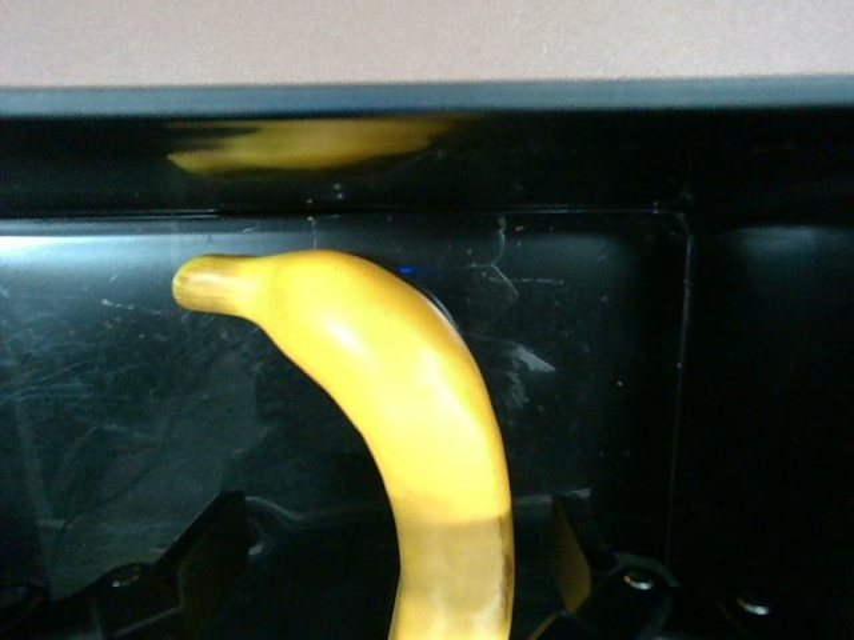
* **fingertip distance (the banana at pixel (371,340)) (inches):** 2.7
